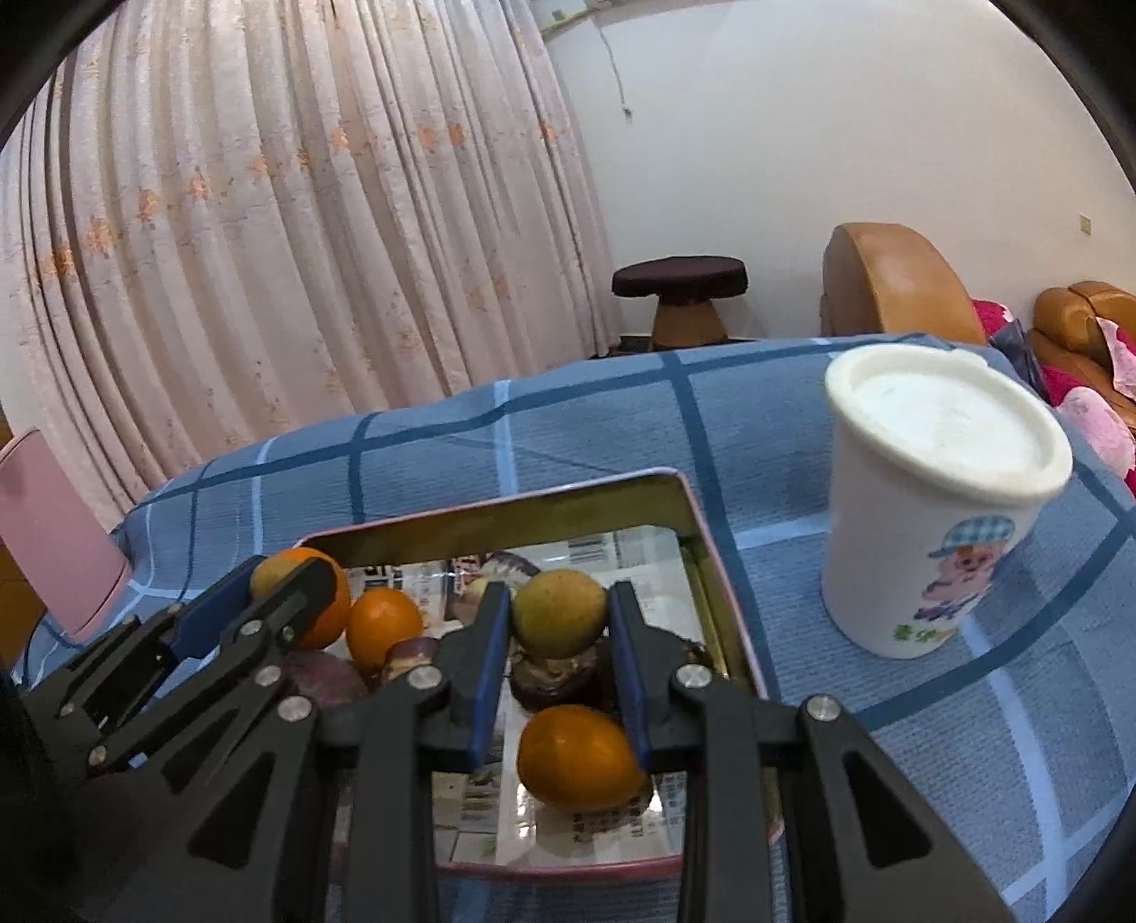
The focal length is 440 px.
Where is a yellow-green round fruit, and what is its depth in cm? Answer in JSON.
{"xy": [561, 607], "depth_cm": 10.7}
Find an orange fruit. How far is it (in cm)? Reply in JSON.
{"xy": [384, 616], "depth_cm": 16.9}
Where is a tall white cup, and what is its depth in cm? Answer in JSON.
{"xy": [921, 459], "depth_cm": 7.9}
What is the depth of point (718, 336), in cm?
182.4
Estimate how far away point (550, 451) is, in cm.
23.4
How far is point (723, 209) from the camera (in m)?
1.765
